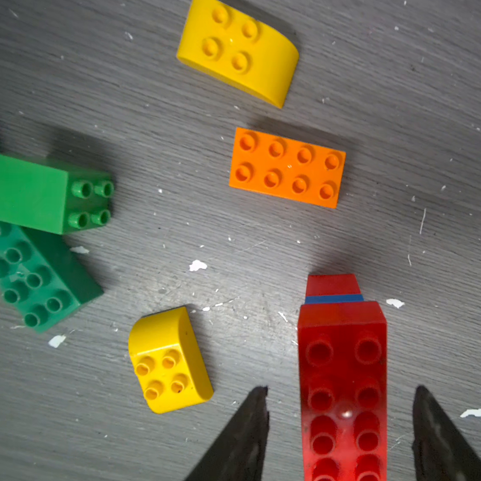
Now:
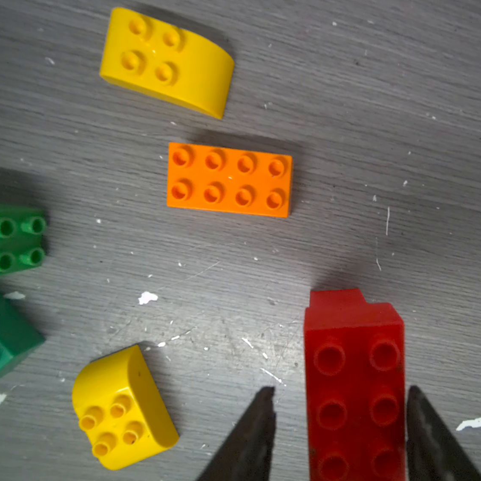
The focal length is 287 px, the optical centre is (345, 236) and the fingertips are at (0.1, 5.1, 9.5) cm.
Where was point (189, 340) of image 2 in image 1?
[231, 308]
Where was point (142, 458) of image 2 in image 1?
[182, 406]
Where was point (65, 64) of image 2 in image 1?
[142, 40]
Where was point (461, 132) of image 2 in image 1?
out of view
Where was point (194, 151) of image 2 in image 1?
[259, 138]
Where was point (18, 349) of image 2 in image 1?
[84, 298]
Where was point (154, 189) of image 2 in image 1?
[213, 167]
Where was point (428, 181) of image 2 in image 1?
[465, 188]
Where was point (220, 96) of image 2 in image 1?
[283, 88]
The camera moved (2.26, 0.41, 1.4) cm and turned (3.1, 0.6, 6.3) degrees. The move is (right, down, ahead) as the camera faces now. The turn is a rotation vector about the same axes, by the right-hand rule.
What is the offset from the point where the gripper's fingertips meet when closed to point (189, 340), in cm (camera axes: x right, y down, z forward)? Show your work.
Same point in image 1: (231, 308)
Lens distortion: small
Corrected for the turn = (231, 308) rotated by (-3.1, -0.6, -6.3) degrees = (235, 338)
Shift in x = 235 - 189 = 46 px
Pixels from centre = 235 - 345 = -110 px
Depth = (focal length * move right - pixels from centre * move ahead) / shift = (287 * 2.26 - (-110) * 1.4) / 46 = (648.62 - (-154)) / 46 = 802.62 / 46 = 17.4 cm
Right of the camera: about -9.4 cm
Down from the camera: about 5.9 cm
From the fingertips = (right, down, depth) - fingertips = (-9.4, 5.9, 17.4) - (0.1, 5.1, 9.5) = (-9.5, 0.8, 7.9) cm
Between the fingers? no
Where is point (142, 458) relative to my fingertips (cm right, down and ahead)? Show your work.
Same point in image 1: (182, 406)
Lens distortion: small
Corrected for the turn = (182, 406) rotated by (-3.1, -0.6, -6.3) degrees = (193, 447)
Shift in x = 193 - 142 = 51 px
Pixels from centre = 193 - 345 = -152 px
Depth = (focal length * move right - pixels from centre * move ahead) / shift = (287 * 2.26 - (-152) * 1.4) / 51 = (648.62 - (-212.8)) / 51 = 861.42 / 51 = 16.9 cm
Right of the camera: about -12.0 cm
Down from the camera: about 12.2 cm
From the fingertips = (right, down, depth) - fingertips = (-12.0, 12.2, 16.9) - (0.1, 5.1, 9.5) = (-12.1, 7.1, 7.4) cm
Between the fingers? no
